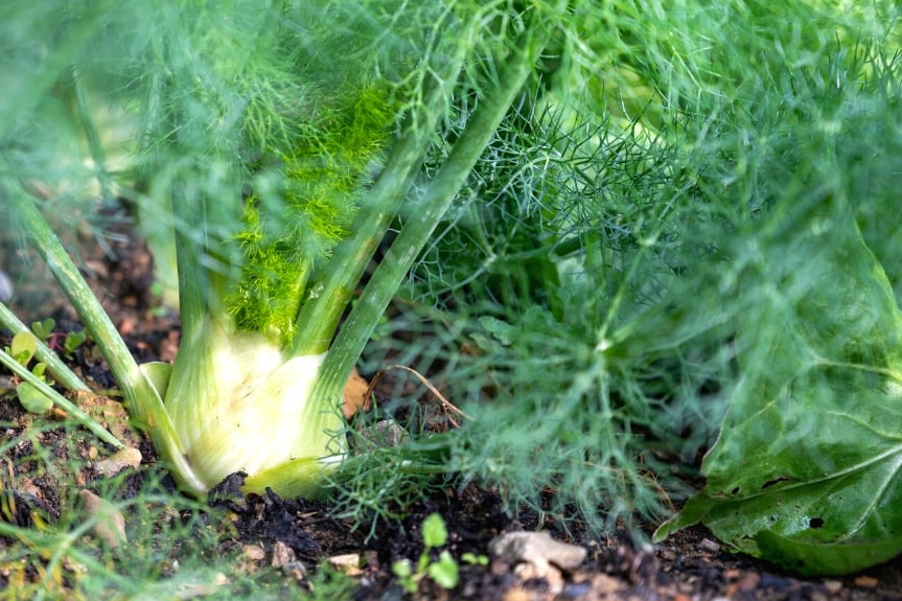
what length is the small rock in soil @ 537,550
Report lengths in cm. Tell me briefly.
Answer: Lengthwise, the small rock in soil @ 537,550 comes in at around 4 cm.
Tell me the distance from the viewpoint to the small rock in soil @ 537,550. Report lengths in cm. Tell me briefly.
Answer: Along the camera's viewing axis, the small rock in soil @ 537,550 is 71 cm out.
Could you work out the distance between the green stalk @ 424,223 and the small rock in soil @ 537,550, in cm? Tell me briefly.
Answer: Going straight from the green stalk @ 424,223 to the small rock in soil @ 537,550 covers 15 cm.
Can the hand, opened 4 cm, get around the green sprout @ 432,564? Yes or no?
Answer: Yes
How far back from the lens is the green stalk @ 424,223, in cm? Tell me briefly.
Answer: The camera sees the green stalk @ 424,223 at a depth of 77 cm.
